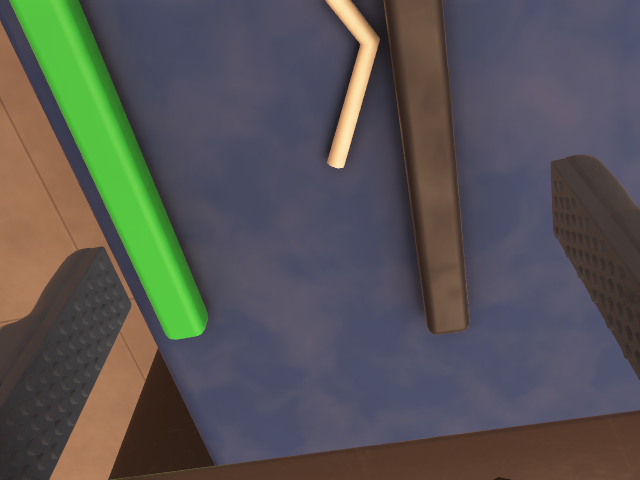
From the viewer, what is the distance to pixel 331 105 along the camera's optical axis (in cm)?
32.2

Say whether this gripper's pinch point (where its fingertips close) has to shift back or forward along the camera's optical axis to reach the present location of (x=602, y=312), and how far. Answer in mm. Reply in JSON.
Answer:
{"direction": "back", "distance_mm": 32}

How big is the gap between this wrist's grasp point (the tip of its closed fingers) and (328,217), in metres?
0.203

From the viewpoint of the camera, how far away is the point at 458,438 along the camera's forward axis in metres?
0.066

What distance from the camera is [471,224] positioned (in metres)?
0.357

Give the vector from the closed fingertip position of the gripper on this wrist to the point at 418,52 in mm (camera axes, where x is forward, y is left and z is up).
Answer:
(131, -45, 87)

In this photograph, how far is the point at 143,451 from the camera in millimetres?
679

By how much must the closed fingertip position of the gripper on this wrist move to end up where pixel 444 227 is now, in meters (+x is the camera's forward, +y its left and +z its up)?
(0.179, -0.067, 0.006)

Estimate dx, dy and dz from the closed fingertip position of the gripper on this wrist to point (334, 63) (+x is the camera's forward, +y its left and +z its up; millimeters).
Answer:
(156, -6, 89)

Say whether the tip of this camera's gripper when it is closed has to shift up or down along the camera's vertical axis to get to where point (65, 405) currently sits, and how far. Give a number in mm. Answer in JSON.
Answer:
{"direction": "down", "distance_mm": 35}

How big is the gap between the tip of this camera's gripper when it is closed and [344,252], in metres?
0.216

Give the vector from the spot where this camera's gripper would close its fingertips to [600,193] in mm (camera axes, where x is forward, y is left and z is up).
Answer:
(-31, -56, 9)

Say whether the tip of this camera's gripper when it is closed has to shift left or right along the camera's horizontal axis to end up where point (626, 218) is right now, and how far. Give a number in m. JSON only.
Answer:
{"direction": "right", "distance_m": 0.056}

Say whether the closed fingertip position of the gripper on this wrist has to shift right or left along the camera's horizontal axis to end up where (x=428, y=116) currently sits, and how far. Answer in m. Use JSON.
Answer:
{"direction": "right", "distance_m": 0.052}

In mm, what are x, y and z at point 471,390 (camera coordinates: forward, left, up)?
(426, -105, -104)

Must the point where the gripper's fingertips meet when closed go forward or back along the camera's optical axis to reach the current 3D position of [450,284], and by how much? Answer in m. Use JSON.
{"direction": "forward", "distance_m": 0.198}

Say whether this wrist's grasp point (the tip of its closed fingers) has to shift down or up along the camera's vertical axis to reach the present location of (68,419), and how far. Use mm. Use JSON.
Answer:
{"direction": "down", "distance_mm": 38}

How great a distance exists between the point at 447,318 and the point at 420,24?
0.172m

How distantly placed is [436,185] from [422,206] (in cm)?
1.4
